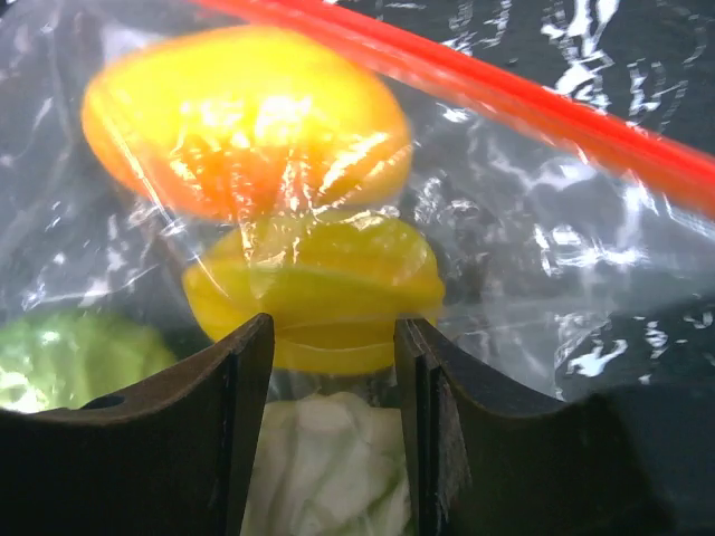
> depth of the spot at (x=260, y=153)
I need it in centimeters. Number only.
14.3
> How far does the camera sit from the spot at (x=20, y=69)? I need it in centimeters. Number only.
21.6
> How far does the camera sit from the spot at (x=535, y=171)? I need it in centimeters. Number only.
17.8
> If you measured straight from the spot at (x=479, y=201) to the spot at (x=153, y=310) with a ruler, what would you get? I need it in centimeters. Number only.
15.5
